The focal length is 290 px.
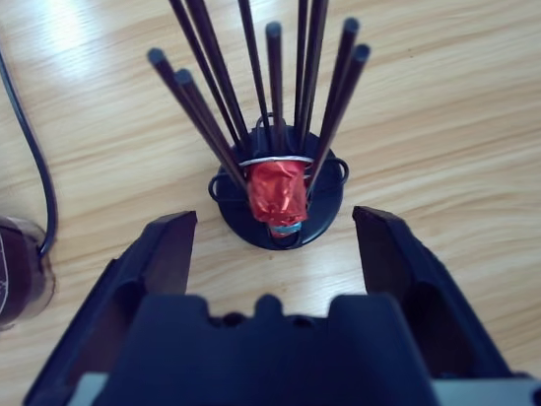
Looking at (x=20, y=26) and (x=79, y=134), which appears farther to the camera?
(x=20, y=26)

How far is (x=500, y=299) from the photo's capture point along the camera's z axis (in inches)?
9.22

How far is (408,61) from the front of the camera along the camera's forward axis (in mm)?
275

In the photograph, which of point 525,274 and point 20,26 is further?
point 20,26

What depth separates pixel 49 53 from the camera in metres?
0.295

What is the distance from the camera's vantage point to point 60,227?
263 mm

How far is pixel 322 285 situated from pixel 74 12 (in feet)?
1.182

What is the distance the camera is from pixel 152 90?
0.282m

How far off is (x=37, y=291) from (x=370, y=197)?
291 mm

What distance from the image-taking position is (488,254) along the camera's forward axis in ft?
0.791

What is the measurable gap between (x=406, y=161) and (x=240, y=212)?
0.150 metres

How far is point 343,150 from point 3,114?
33.0 centimetres

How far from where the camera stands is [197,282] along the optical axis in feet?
0.813

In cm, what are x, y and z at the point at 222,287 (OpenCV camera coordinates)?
(-4.1, 7.2, 24.6)

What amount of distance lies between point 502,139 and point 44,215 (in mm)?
413

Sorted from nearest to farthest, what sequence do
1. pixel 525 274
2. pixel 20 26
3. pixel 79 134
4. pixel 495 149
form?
1. pixel 525 274
2. pixel 495 149
3. pixel 79 134
4. pixel 20 26

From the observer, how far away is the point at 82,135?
0.278m

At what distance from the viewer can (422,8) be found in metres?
0.284

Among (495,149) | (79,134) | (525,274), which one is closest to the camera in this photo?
(525,274)

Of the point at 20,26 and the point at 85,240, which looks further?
the point at 20,26

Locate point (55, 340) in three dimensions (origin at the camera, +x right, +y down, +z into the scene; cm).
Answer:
(-18.9, 12.0, 24.4)

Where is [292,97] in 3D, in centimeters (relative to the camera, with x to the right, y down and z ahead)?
(2.0, -9.5, 27.4)

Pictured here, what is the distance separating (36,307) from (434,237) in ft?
1.123
